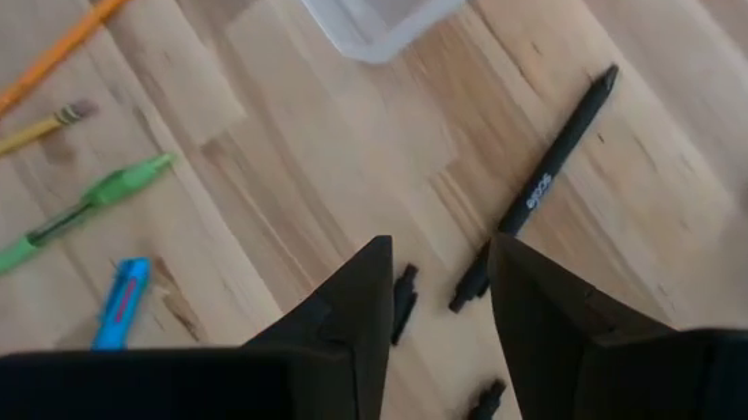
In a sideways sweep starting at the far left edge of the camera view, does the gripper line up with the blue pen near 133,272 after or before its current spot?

Before.

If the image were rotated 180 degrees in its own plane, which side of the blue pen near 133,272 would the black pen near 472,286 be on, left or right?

Left.

